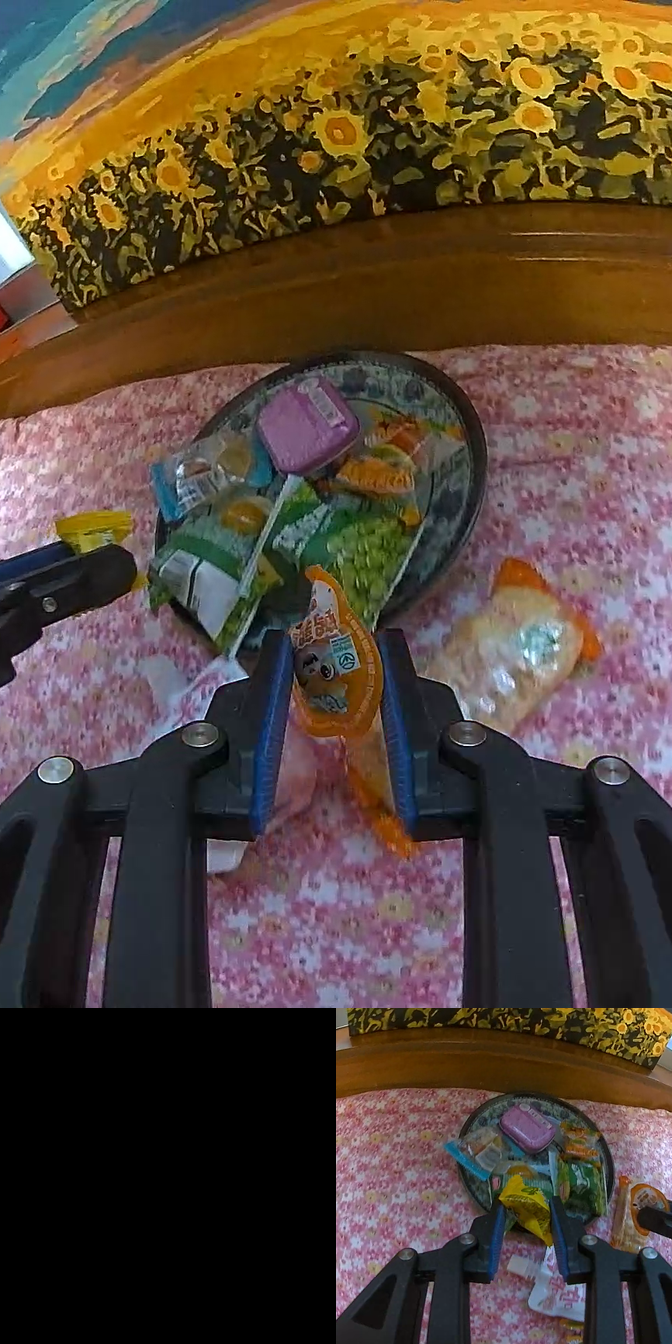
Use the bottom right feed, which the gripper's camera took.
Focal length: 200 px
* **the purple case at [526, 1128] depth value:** 21.8 centimeters
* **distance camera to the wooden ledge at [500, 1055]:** 20.4 centimeters
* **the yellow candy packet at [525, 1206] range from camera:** 10.9 centimeters
